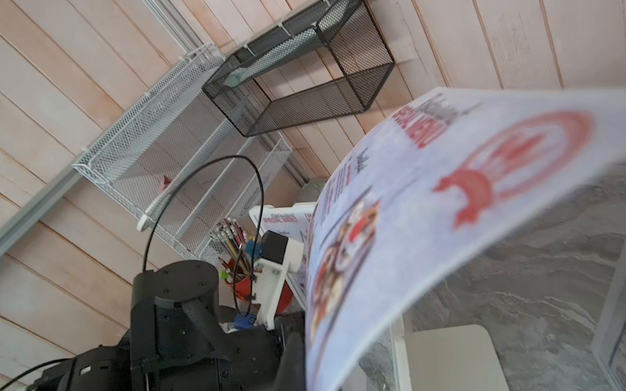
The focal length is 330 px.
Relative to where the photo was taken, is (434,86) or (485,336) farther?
(434,86)

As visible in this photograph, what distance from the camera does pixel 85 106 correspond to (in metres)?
0.648

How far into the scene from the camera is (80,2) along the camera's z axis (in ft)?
2.070

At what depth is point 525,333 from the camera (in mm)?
417

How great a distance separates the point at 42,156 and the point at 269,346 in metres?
0.591

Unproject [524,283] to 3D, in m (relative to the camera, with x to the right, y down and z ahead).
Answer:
(0.281, 0.107, 0.450)

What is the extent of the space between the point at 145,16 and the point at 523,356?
0.892m

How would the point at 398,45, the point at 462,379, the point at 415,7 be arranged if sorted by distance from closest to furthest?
the point at 462,379 → the point at 415,7 → the point at 398,45

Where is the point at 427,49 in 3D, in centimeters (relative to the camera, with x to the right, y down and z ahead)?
(18.2, -22.0, 51.0)

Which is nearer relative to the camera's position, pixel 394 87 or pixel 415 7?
pixel 415 7

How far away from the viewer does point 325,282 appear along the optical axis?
0.093 metres

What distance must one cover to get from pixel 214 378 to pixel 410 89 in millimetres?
509

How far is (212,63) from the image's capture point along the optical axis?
2.351 ft

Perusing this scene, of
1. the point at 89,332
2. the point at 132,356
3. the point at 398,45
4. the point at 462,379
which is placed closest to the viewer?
the point at 132,356

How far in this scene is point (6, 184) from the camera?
578 millimetres

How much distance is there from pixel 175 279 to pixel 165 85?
1.620 ft

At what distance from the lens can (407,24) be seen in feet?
1.629

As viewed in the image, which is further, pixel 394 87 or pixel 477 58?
pixel 394 87

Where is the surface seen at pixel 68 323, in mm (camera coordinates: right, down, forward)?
(-463, 223, 637)

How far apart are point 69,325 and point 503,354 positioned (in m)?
0.730

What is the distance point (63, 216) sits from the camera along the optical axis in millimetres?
622

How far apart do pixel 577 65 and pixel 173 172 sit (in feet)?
2.437

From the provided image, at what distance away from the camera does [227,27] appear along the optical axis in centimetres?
69.0
